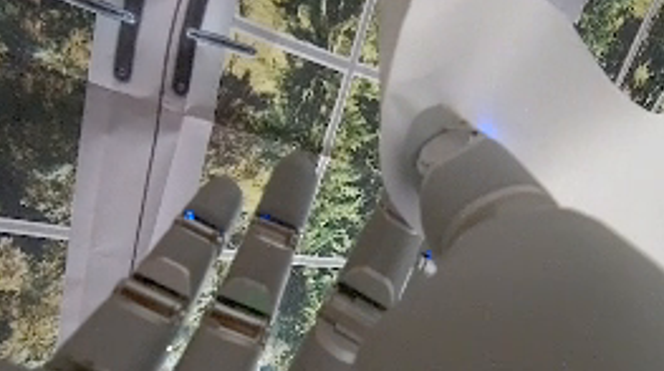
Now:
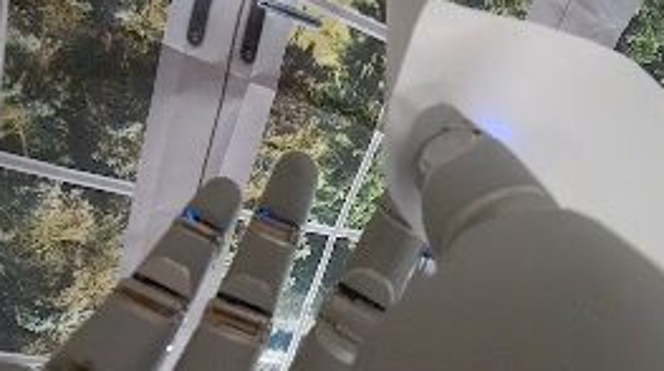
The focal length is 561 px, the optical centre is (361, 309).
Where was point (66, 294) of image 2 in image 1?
[4, 346]
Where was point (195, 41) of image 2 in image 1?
[123, 77]
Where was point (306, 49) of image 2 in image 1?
[242, 77]
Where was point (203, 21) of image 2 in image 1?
[129, 56]
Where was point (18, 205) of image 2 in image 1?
out of view
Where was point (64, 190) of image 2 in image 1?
out of view
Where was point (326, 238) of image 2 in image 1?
hidden
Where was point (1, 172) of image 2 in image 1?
out of view
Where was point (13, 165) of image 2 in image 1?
out of view
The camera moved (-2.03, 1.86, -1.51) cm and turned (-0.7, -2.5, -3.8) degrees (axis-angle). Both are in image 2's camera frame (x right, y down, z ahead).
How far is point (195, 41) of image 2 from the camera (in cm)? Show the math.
Match in image 1: (123, 77)
Lens distortion: small, but non-square pixels can throw off triangulation
Depth by eye ~ 47.5 cm
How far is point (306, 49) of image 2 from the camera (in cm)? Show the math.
Match in image 1: (242, 77)
Lens distortion: small, but non-square pixels can throw off triangulation
Depth by eye ~ 50.9 cm
